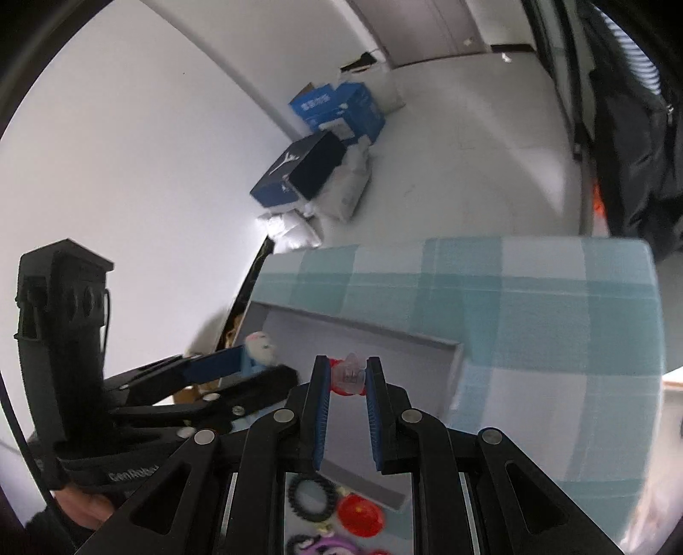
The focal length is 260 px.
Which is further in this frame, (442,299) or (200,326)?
(200,326)

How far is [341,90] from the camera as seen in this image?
924mm

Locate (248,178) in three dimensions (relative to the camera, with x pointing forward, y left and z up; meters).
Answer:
(0.949, 0.409, 0.480)

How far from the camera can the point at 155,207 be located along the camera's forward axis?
681 millimetres

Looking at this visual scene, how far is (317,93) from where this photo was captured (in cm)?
89.8

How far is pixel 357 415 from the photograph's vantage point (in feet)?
0.633

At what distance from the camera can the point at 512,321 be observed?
6.38 inches

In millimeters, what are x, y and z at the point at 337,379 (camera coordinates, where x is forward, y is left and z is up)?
(127, 6, -42)

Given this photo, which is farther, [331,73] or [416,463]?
[331,73]

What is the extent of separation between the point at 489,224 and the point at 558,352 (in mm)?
631

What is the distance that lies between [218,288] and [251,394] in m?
0.941

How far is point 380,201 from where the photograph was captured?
91.4cm

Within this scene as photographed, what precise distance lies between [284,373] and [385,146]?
1196 mm

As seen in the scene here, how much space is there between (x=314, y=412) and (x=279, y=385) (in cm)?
5.3

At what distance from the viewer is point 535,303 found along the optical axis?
156mm

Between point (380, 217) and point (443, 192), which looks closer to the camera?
point (443, 192)

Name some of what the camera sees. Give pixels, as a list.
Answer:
- small red-and-clear charm (349, 378)

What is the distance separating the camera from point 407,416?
0.075 m
